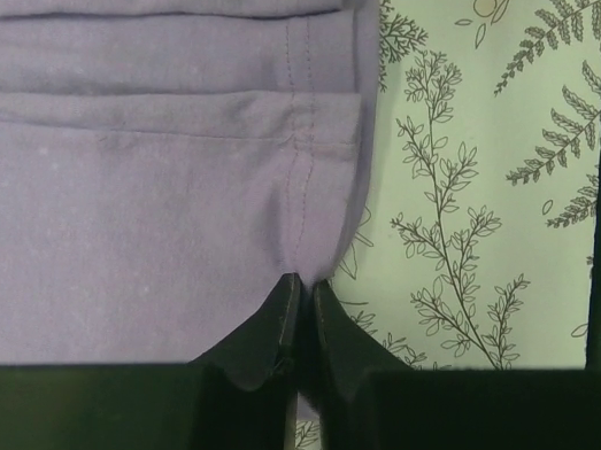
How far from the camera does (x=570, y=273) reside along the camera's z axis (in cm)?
14.6

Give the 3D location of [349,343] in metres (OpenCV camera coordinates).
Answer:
(0.010, 0.024, 0.089)

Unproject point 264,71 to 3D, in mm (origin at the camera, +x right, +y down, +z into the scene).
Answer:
(-12, -50, 147)

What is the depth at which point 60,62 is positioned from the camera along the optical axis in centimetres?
15.1

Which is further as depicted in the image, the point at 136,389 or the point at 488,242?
the point at 488,242

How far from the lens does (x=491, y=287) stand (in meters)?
0.15

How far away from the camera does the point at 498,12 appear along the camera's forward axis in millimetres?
143

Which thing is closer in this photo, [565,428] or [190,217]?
[565,428]

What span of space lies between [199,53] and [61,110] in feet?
0.17

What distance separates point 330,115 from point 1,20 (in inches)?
4.58

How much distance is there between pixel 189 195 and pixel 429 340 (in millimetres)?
95

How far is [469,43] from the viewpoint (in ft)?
0.47

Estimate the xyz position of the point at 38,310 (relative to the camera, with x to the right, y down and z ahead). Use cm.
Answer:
(-9.4, 3.1, 16.1)

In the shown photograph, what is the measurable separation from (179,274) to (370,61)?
0.311 ft

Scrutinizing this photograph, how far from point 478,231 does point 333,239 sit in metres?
0.05

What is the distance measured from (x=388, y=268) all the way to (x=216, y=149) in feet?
0.23

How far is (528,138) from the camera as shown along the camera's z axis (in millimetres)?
144

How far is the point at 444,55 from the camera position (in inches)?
5.71

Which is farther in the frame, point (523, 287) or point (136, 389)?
point (523, 287)

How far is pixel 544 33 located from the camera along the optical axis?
0.465ft

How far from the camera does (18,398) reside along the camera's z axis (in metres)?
0.03
